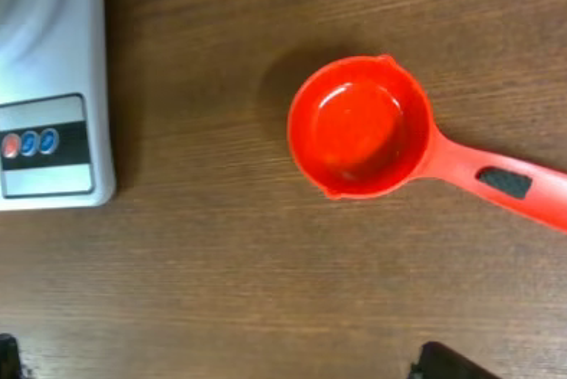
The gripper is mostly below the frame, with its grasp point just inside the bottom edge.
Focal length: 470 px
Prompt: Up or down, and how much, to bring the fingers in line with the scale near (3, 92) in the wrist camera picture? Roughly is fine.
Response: Looks like 1 centimeter up.

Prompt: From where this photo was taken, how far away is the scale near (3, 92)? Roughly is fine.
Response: I'd say 27 centimeters.

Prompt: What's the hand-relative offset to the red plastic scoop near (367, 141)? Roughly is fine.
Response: Move the gripper 7 centimeters right, 0 centimeters up and 13 centimeters forward.

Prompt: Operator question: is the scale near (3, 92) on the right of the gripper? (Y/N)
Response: N

